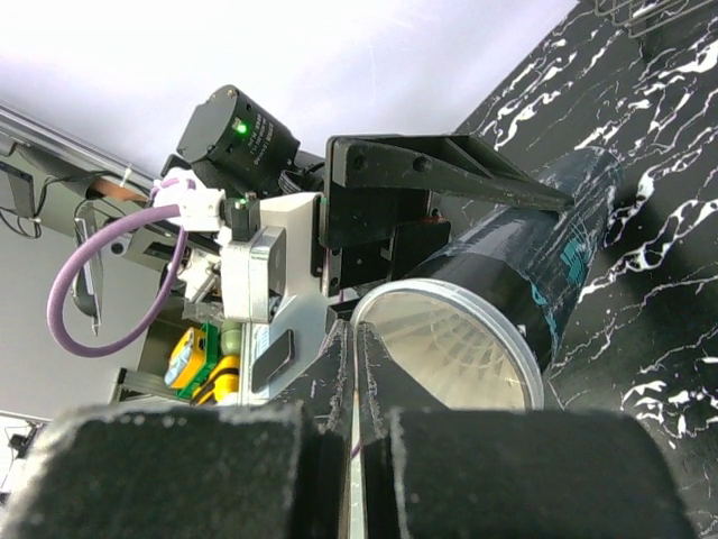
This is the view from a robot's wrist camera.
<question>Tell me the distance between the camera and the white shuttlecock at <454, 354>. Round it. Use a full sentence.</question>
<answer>The camera is separated from the white shuttlecock at <454, 354> by 15 centimetres.</answer>
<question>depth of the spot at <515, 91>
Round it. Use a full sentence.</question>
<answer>The image puts the spot at <515, 91> at a depth of 63 centimetres.</answer>
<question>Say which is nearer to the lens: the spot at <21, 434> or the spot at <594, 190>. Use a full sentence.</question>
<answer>Checking the spot at <21, 434> against the spot at <594, 190>, the one with less depth is the spot at <594, 190>.</answer>
